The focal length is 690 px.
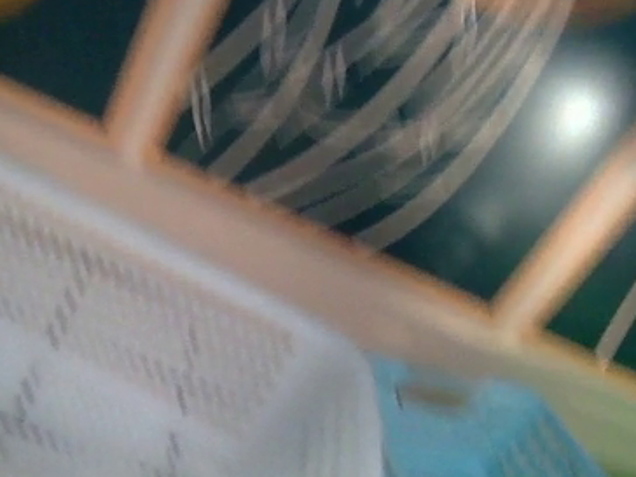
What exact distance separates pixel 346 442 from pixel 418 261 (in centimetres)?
23.4

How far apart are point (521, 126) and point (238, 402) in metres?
0.29

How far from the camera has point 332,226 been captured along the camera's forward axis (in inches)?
21.92

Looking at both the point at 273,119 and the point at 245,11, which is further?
the point at 273,119

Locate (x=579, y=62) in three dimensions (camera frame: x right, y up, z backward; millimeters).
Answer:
(181, 122, -513)

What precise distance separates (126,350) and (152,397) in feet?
0.12

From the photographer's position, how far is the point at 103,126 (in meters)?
0.51

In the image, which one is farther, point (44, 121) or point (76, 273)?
point (44, 121)

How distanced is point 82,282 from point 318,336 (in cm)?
15.5

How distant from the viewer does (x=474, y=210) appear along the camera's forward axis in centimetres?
55.8

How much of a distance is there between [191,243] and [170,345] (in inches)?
5.06

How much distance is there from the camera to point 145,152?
20.55 inches

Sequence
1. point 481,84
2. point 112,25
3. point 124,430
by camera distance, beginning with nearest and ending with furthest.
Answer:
point 124,430 < point 112,25 < point 481,84

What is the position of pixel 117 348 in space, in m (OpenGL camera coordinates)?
(-0.132, -0.073, -0.444)

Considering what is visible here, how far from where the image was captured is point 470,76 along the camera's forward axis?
0.51m

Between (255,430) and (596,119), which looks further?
(596,119)

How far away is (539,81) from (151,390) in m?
0.35

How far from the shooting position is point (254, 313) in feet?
1.43

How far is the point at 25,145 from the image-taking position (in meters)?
0.51

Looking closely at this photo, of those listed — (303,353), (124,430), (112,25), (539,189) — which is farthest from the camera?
(539,189)

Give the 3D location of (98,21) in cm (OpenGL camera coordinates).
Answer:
(-15.2, 15.0, -48.0)

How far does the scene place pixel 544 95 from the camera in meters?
0.52

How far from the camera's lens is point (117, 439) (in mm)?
404
